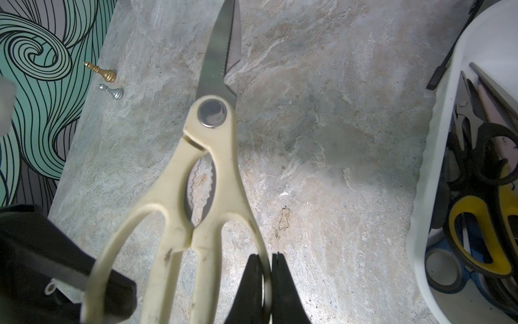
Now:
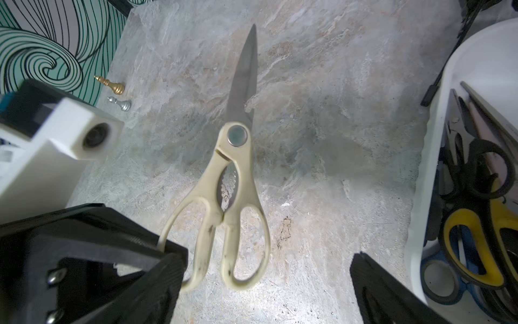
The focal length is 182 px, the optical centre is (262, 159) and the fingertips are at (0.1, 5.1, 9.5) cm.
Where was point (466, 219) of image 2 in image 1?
[472, 207]
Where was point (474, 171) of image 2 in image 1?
[482, 156]
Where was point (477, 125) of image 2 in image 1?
[486, 108]
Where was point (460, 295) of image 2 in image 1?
[463, 283]
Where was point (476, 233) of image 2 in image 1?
[482, 221]
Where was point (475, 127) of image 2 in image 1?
[484, 111]
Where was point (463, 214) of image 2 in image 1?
[469, 202]
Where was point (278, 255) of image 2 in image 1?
[277, 245]
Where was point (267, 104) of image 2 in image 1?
[265, 89]
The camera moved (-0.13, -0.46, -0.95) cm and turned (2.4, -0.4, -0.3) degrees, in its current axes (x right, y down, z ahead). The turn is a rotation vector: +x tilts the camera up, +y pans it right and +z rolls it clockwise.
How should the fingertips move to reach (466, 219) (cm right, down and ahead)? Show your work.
Same point in image 1: (472, 207)
Lens distortion: small, but non-square pixels can throw off triangulation
Estimated depth ≈ 15.1 cm
Right of the camera ≈ 16.9 cm
Down from the camera ≈ 4.7 cm
From the fingertips = (right, down, depth) - fingertips = (16.9, 4.7, 15.1) - (0.1, 5.1, 9.5) = (16.8, -0.4, 5.6) cm
Is that point where the fingertips would close? no
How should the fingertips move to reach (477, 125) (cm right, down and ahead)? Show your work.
Same point in image 1: (486, 108)
Lens distortion: small
Without the rotation = (486, 108) rotated by (-2.4, 0.4, 0.3) degrees = (487, 117)
Parallax in x = 487 - 477 = 10 px
Pixels from centre = 487 - 262 = 225 px
Depth = (focal length · move right - pixels from centre · move ahead) / parallax = (182 · (-0.13) - 225 · (-0.95)) / 10 = (-23.66 - (-213.75)) / 10 = 190.09 / 10 = 19.0 cm
Right of the camera ≈ 22.4 cm
Down from the camera ≈ -3.3 cm
From the fingertips = (right, down, depth) - fingertips = (22.4, -3.3, 19.0) - (0.1, 5.1, 9.5) = (22.3, -8.4, 9.5) cm
Is that point where the fingertips would close? no
